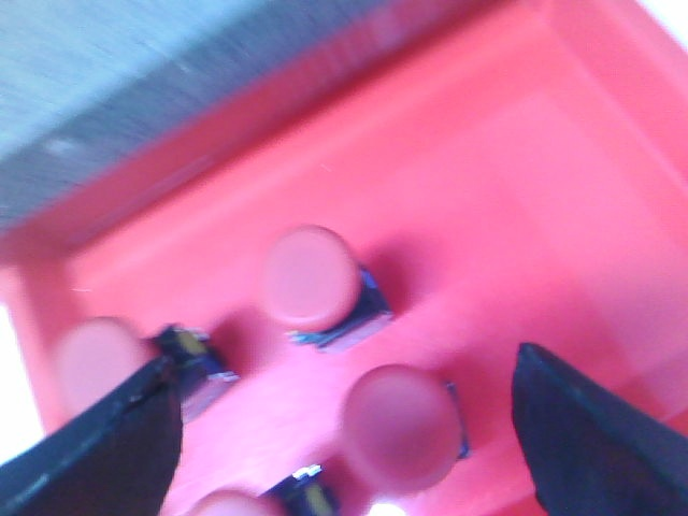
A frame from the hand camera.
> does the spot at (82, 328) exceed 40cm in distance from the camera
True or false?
False.
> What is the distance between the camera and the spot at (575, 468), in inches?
3.5in.
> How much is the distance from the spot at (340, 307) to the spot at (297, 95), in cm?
13.2cm.
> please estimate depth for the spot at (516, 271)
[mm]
243mm.
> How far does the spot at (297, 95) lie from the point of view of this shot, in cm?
26.6cm.
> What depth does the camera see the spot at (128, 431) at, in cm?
8.9cm.
